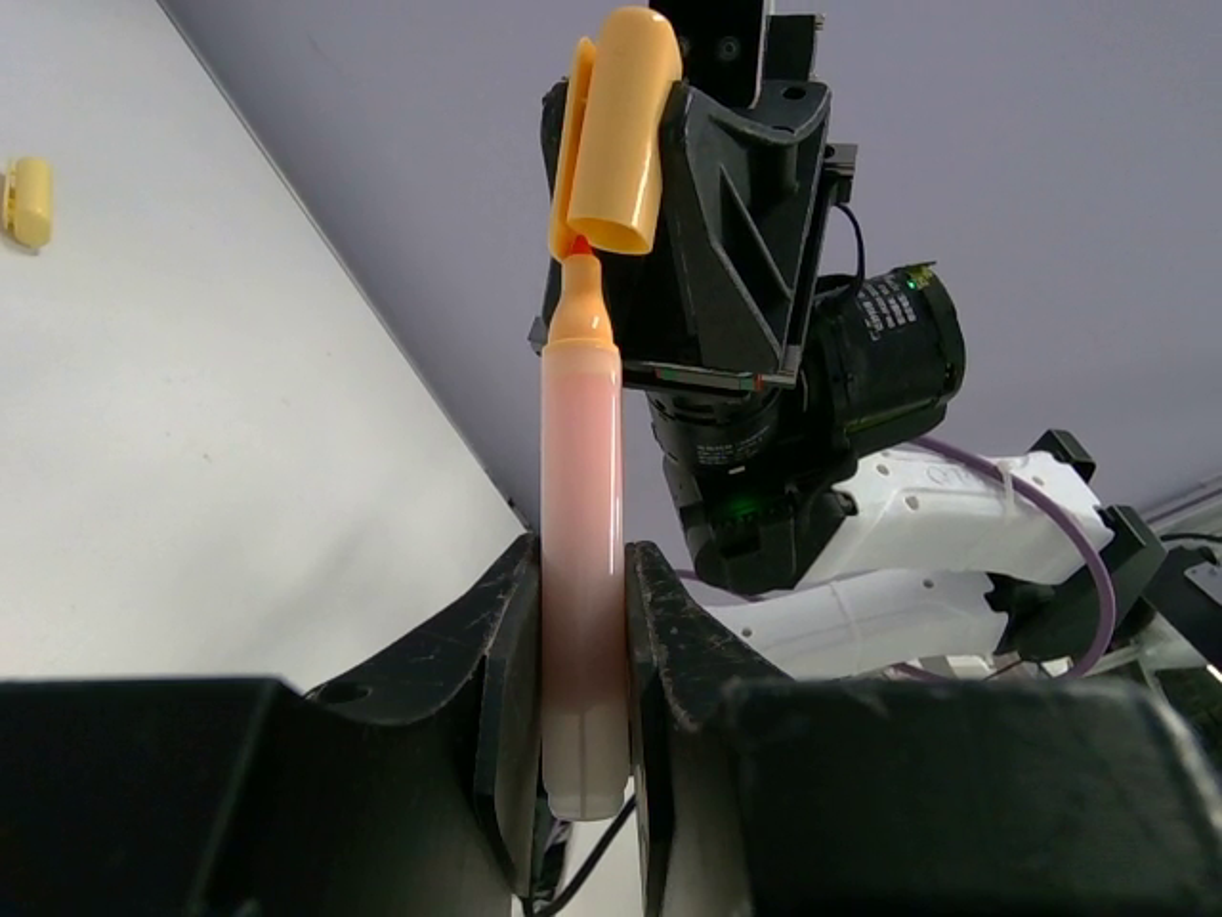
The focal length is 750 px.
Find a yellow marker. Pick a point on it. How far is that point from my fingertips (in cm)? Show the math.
Where the fingertips would meet: at (587, 551), depth ≈ 14.9 cm
Yellow marker: at (31, 172), depth ≈ 35.6 cm
Ahead = object depth - fingertip depth = 35.6 - 14.9 = 20.7 cm
Right of the fingertips ≈ -27.6 cm
Down from the fingertips ≈ -15.9 cm
Total distance = √(ahead² + right² + down²) = √(20.7² + (-27.6)² + (-15.9)²) = 38.0 cm
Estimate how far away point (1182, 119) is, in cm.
59.6
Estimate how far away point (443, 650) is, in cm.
8.8
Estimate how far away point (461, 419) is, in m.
0.756
